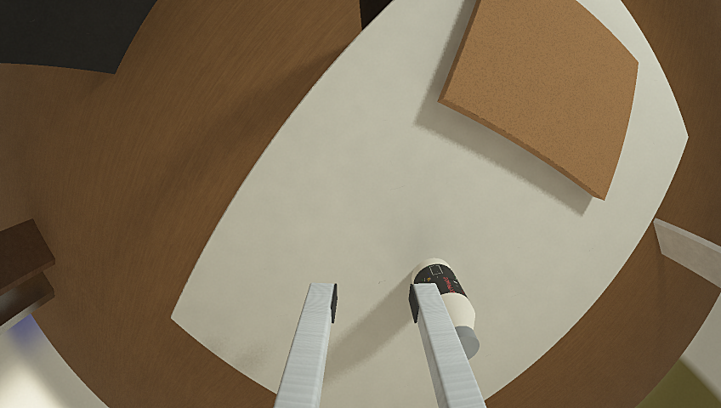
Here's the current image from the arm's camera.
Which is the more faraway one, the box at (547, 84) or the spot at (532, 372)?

The spot at (532, 372)

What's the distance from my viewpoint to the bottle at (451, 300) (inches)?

8.1 in

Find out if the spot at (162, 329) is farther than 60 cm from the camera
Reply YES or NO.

YES

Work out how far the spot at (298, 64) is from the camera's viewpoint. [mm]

797 mm

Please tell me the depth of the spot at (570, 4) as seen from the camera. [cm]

18.5 cm

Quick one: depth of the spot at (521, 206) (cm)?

27.0 cm

